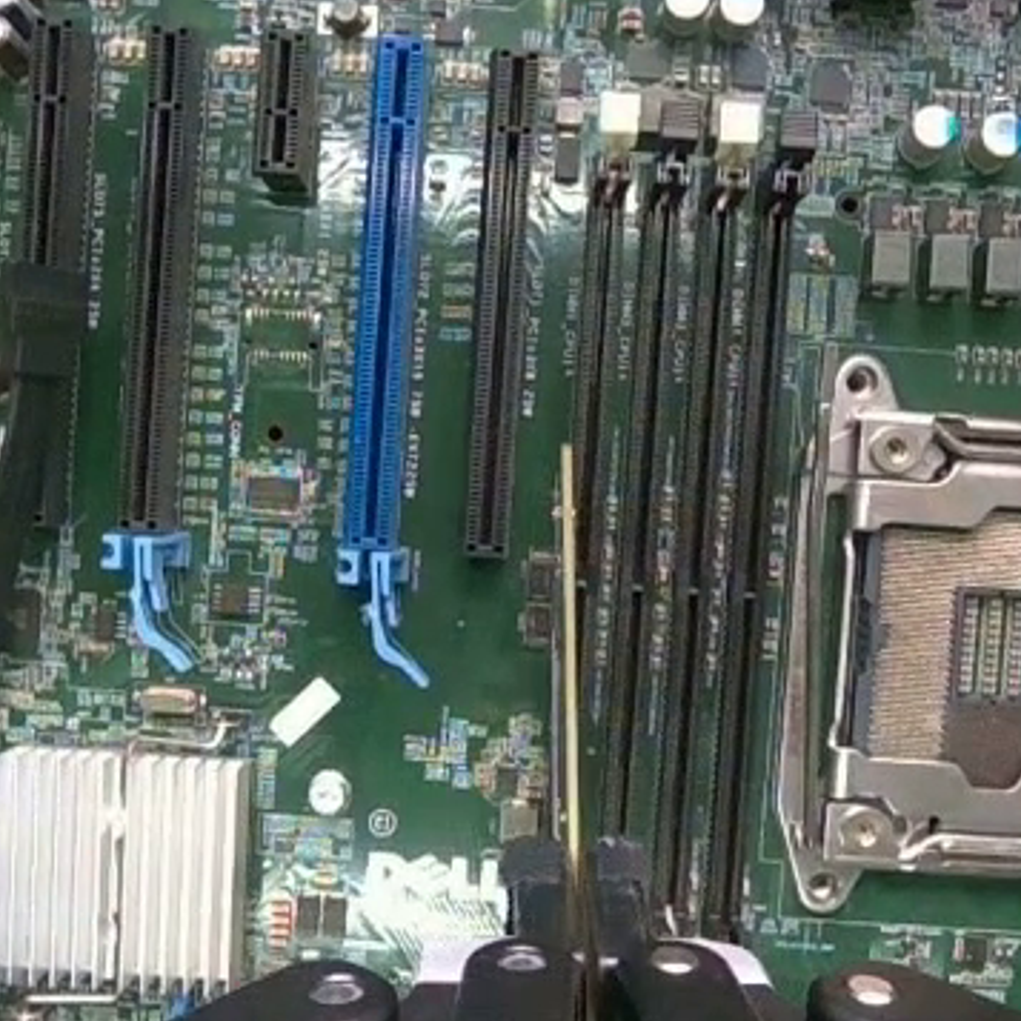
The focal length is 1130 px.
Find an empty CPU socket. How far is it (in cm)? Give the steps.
Location: (999, 627)
Endpoints: (980, 877), (1007, 423)
Size in the image = √((1007 - 980)² + (877 - 423)²) = 455 px
True size ≈ 8.4 cm
Depth = focal length × true size / size in the image = 1130 × 8.4 / 455 = 20.9 cm
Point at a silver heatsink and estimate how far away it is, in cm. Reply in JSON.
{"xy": [121, 867], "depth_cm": 20.4}
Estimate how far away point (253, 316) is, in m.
0.209
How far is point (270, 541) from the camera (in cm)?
21.0
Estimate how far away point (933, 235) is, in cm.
20.4
